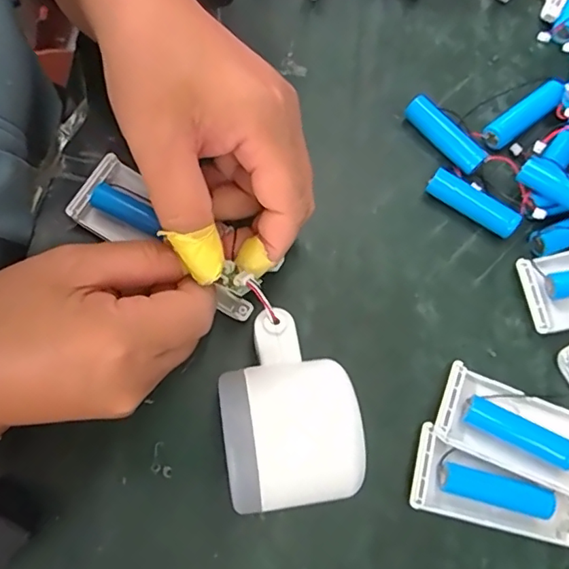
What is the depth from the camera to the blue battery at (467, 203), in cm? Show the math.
Opposite edges: (432, 178), (516, 230)
Real size across the line of sight ≈ 5.3 cm
Size in the image = √((516 - 432)² + (230 - 178)²) = 99 px
Focal length ≈ 530 px
Depth = focal length · real size / size in the image = 530 · 5.3 / 99 = 28.4 cm
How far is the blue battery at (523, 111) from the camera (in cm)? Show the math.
Opposite edges: (485, 144), (564, 84)
Real size across the line of sight ≈ 5.4 cm
Size in the image = √((564 - 485)² + (144 - 84)²) = 99 px
Depth = focal length · real size / size in the image = 530 · 5.4 / 99 = 28.9 cm
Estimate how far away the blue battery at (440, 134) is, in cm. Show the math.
Opposite edges: (409, 103), (478, 166)
Real size across the line of sight ≈ 5.1 cm
Size in the image = √((478 - 409)² + (166 - 103)²) = 93 px
Depth = focal length · real size / size in the image = 530 · 5.1 / 93 = 29.1 cm
